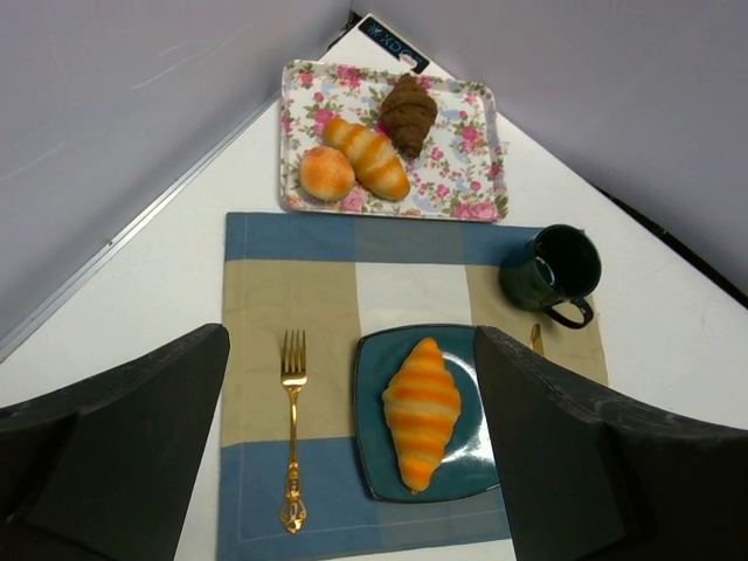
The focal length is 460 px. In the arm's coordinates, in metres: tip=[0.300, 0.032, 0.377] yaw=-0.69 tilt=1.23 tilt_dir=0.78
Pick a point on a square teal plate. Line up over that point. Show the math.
Square teal plate: at (368, 447)
Spot straight below the gripper: (265, 409)
Offset right in the image: about 0.107 m
Offset up in the image: about -0.037 m
Image right, in the arm's axes = (cos(yaw), sin(yaw)) = (cos(-0.69), sin(-0.69)) = (0.771, -0.637)
Image up, in the arm's axes = (-sin(yaw), cos(yaw)) = (0.637, 0.771)
Move = offset right * image right + offset up * image up = 0.107 * (0.771, -0.637) + (-0.037) * (0.637, 0.771) = (0.059, -0.097) m
Goal = tip + move = (0.300, 0.032) + (0.059, -0.097) = (0.359, -0.065) m
Distance to move = sqrt(0.059^2 + (-0.097)^2) = 0.114 m
Lined up already (within 0.02 m)? 0.114 >= 0.02, so no
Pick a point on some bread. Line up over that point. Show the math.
Bread: at (423, 409)
Spot straight below the gripper: (265, 409)
Offset right in the image: about 0.151 m
Offset up in the image: about -0.001 m
Image right, in the arm's axes = (cos(yaw), sin(yaw)) = (cos(-0.69), sin(-0.69)) = (0.771, -0.637)
Image up, in the arm's axes = (-sin(yaw), cos(yaw)) = (0.637, 0.771)
Move = offset right * image right + offset up * image up = 0.151 * (0.771, -0.637) + (-0.001) * (0.637, 0.771) = (0.116, -0.097) m
Goal = tip + move = (0.300, 0.032) + (0.116, -0.097) = (0.416, -0.065) m
Distance to move = sqrt(0.116^2 + (-0.097)^2) = 0.151 m
Lined up already (within 0.02 m)? 0.151 >= 0.02, so no
